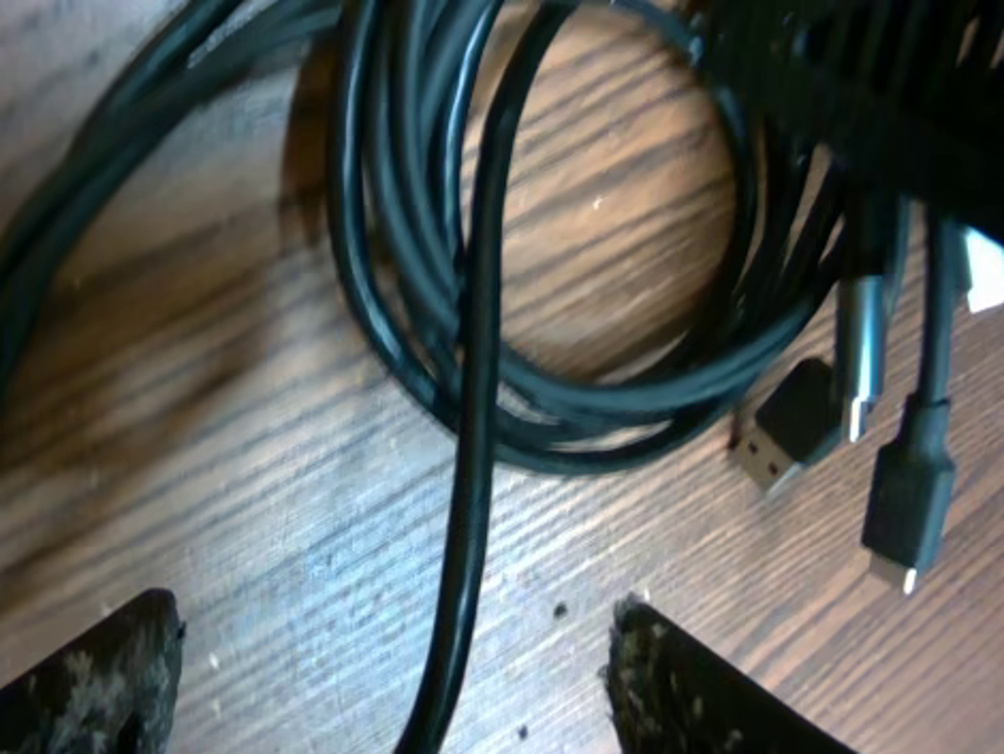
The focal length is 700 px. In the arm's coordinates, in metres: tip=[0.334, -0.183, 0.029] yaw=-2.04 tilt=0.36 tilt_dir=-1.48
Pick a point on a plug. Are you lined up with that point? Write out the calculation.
Plug: at (913, 468)
Going straight down, the gripper lands at: (338, 510)
Gap right in the image ≈ 0.103 m
Gap up in the image ≈ 0.010 m
Image right, in the arm's axes = (cos(yaw), sin(yaw)) = (cos(-2.04), sin(-2.04)) = (-0.452, -0.892)
Image up, in the arm's axes = (-sin(yaw), cos(yaw)) = (0.892, -0.452)
Move = gap right × image right + gap up × image up = 0.103 × (-0.452, -0.892) + 0.010 × (0.892, -0.452) = (-0.038, -0.096) m
Goal = tip + move = (0.334, -0.183) + (-0.038, -0.096) = (0.296, -0.279) m
Distance to move = √((-0.038)² + (-0.096)²) = 0.103 m
Lined up (within 0.02 m)? 0.103 ≥ 0.02, so no
